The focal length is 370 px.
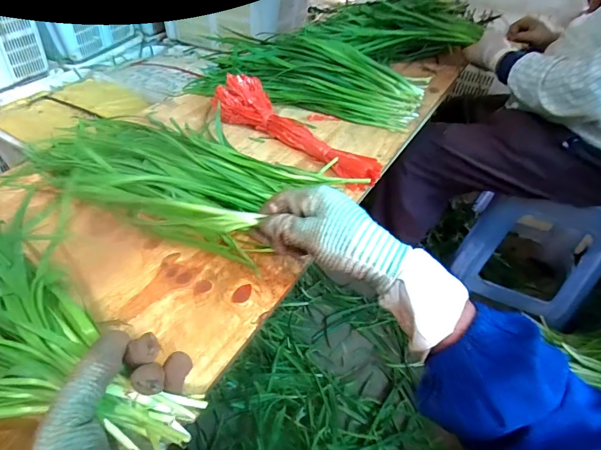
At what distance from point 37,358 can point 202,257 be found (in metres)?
0.201

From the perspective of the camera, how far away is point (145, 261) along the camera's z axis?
1.349 feet

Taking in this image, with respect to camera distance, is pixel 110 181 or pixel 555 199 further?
pixel 555 199

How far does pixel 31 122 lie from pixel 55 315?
1133 mm

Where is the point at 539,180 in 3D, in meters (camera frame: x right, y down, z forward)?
(0.536, -0.100, 0.880)

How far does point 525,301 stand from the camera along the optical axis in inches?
43.30

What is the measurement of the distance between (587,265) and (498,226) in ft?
0.743

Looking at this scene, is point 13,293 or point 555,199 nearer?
point 13,293

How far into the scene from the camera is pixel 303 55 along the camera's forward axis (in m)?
0.747

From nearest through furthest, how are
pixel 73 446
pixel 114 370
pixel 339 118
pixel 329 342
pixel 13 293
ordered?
pixel 73 446
pixel 114 370
pixel 13 293
pixel 339 118
pixel 329 342

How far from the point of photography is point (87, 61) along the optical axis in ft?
5.113

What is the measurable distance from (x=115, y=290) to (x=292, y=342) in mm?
732

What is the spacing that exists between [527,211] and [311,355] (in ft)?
2.218

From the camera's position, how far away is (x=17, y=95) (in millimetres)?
1251

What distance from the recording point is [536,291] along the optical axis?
137.3cm

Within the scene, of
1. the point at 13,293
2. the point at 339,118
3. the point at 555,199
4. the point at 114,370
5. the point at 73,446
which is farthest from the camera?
the point at 555,199

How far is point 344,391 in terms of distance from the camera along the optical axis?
959mm

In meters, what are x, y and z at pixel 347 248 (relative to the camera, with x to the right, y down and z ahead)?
(0.037, 0.019, 0.300)

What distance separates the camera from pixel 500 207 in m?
1.006

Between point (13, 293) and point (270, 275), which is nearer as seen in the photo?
point (13, 293)

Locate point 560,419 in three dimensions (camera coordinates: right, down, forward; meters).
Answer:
(0.168, 0.127, 0.254)

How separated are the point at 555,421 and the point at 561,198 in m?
0.805

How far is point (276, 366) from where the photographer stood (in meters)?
0.969
